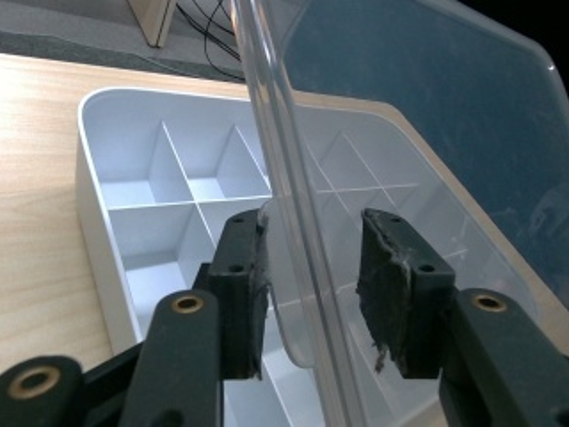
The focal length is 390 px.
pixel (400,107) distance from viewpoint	19.1 cm
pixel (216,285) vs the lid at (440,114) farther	the lid at (440,114)
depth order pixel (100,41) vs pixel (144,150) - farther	pixel (100,41)
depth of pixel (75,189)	27.4 cm
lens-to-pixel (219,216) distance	26.1 cm
